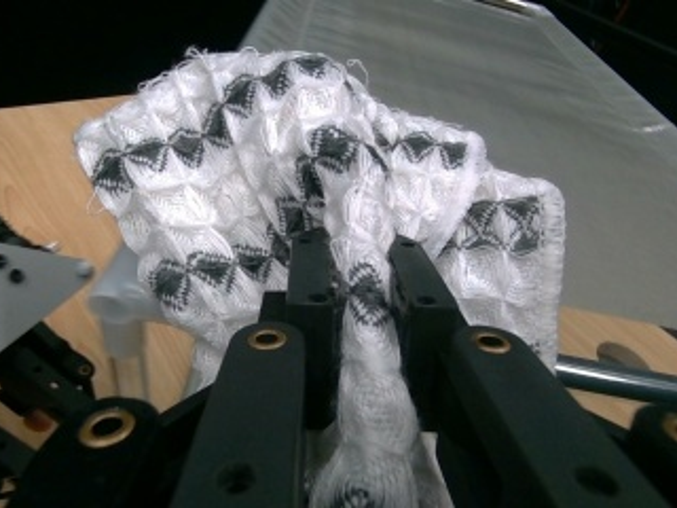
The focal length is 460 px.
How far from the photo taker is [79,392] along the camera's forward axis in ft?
0.674

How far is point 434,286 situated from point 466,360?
17mm

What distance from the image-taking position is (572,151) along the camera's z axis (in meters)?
0.256

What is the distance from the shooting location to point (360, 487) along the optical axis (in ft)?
0.247

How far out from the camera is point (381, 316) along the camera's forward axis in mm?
82

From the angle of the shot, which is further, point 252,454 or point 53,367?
point 53,367

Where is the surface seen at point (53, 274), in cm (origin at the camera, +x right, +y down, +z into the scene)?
(-10.4, 0.7, 16.2)

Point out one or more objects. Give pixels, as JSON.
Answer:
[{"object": "cloth", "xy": [290, 159]}, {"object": "top shelf", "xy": [542, 128]}]

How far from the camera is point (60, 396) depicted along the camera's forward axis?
0.648 feet

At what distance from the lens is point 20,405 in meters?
0.218

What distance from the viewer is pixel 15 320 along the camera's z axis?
151 mm

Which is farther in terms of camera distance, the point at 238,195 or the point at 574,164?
the point at 574,164

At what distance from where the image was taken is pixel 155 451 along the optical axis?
0.056m

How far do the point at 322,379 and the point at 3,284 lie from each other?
0.444ft

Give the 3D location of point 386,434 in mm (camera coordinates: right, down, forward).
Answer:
(8, 30, 76)

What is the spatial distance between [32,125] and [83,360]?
351mm

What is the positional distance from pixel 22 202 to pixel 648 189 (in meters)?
0.443

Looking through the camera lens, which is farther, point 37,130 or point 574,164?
point 37,130
